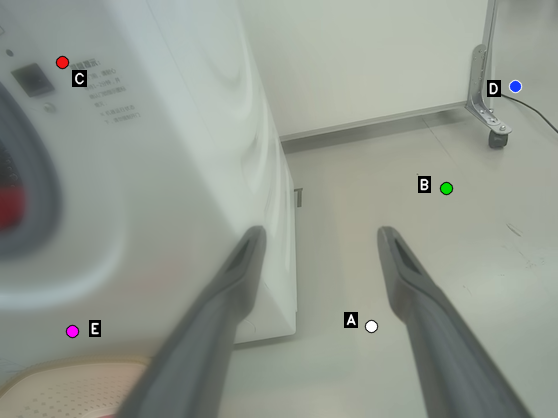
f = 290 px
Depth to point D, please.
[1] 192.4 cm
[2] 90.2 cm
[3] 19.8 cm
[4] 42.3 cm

2

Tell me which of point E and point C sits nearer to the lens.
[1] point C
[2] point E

1

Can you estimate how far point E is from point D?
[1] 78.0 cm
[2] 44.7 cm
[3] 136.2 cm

3

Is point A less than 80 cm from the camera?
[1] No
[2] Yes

2

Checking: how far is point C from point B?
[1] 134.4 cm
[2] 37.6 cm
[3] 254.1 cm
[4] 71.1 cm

4

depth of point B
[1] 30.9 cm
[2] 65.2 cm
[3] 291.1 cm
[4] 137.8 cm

2

